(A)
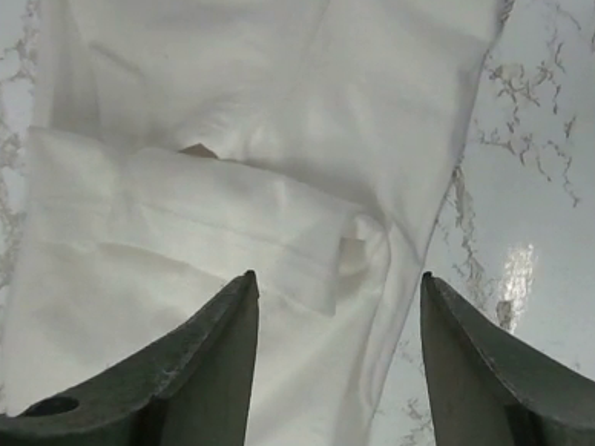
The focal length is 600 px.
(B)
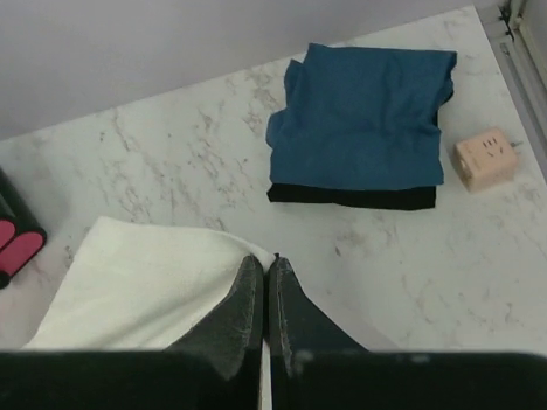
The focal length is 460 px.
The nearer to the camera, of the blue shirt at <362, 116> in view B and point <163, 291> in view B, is point <163, 291> in view B.
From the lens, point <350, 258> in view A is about twenty-nine centimetres away.
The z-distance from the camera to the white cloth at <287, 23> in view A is twenty-eight centimetres.
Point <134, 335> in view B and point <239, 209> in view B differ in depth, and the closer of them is point <134, 335> in view B.
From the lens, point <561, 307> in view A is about twenty-seven centimetres away.
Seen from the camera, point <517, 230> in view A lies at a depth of twenty-seven centimetres.
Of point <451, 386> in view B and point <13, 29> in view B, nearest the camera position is point <451, 386> in view B.
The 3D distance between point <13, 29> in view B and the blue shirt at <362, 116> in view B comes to fifty centimetres.
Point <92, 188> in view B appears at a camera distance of seventy-seven centimetres.
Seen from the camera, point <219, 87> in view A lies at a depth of thirty centimetres.
